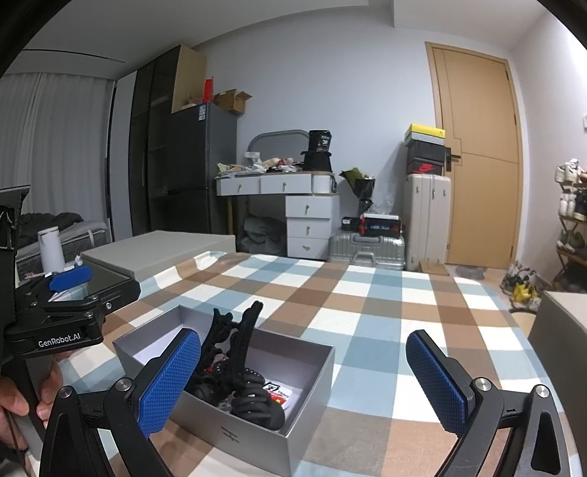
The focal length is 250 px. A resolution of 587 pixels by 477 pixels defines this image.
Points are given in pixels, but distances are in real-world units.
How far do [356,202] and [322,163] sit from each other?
0.486 meters

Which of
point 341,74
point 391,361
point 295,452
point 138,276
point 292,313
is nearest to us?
point 295,452

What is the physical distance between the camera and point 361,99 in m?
1.864

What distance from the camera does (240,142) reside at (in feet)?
7.584

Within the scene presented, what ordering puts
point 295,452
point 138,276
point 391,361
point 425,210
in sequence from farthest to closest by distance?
point 425,210, point 138,276, point 391,361, point 295,452

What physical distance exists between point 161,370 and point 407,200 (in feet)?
5.882

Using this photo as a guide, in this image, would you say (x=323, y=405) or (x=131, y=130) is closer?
(x=323, y=405)

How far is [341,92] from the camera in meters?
1.907

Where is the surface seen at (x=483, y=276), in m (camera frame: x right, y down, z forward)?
(1.547, 0.278, 1.554)

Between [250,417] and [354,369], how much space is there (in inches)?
5.49

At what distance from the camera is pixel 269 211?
2.292 meters

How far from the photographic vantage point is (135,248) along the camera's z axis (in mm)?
606

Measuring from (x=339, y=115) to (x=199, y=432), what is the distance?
7.395 feet

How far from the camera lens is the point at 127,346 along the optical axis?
0.596ft

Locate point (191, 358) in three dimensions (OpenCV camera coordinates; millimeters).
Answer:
(-45, 51, 92)

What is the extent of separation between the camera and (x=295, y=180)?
1725 mm

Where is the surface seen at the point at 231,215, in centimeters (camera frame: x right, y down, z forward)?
(-54.7, -20.8, 214.5)

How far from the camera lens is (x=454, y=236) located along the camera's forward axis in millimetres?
1842

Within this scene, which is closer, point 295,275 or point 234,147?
point 295,275

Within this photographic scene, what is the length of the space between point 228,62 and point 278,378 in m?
2.992

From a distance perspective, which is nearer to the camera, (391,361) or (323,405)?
(323,405)

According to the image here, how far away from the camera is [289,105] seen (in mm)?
2085

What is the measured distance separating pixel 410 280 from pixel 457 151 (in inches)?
73.92
